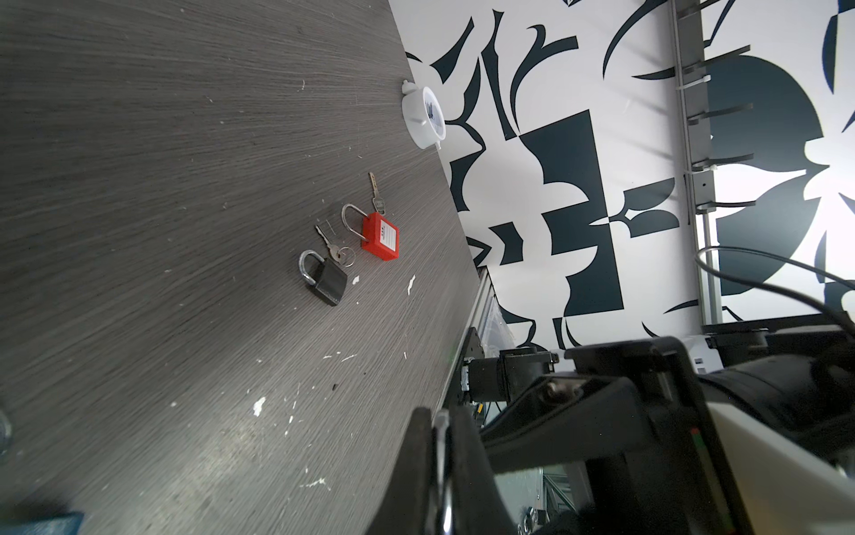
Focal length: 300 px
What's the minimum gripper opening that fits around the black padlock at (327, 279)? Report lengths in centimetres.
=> 3.1 centimetres
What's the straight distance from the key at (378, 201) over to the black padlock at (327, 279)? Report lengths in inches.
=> 5.7 inches
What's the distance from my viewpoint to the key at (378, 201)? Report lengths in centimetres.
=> 38.0 centimetres
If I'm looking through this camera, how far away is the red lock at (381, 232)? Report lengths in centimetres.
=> 33.8 centimetres
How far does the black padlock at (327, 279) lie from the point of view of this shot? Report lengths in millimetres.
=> 263 millimetres
